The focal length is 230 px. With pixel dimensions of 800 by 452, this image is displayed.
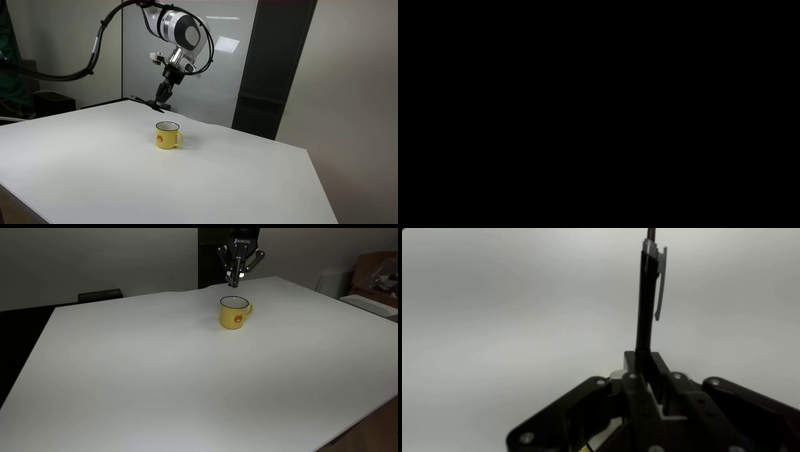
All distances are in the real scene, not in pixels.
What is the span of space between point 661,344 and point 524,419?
22.0 centimetres

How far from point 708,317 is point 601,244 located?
7.70 inches

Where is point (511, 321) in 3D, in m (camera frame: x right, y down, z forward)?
(-0.131, -0.029, 0.330)

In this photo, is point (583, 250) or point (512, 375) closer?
point (512, 375)

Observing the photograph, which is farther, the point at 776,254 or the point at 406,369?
the point at 776,254

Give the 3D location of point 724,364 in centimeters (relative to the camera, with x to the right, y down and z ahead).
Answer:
(17.9, 3.3, 33.4)

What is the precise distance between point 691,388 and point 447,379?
33.3 centimetres

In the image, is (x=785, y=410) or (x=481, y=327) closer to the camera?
(x=785, y=410)

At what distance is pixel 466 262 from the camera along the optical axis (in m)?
0.336

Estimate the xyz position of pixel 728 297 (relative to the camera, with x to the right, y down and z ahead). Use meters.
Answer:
(0.190, -0.066, 0.345)

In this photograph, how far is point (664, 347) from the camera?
1.093ft

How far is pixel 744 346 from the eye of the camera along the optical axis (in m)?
0.338

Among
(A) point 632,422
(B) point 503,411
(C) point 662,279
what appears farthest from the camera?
(C) point 662,279

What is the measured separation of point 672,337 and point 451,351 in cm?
31.7

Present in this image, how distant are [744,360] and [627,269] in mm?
220

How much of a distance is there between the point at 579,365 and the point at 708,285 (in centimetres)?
22.8

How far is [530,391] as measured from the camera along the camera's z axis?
320 mm

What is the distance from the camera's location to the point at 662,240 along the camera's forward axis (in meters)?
0.351

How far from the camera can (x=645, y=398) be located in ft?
0.328

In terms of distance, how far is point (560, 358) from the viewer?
0.326 metres

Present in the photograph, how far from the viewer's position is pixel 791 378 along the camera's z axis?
0.336 meters

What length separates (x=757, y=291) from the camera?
1.140ft

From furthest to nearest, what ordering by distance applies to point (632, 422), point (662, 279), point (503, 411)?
point (662, 279)
point (503, 411)
point (632, 422)
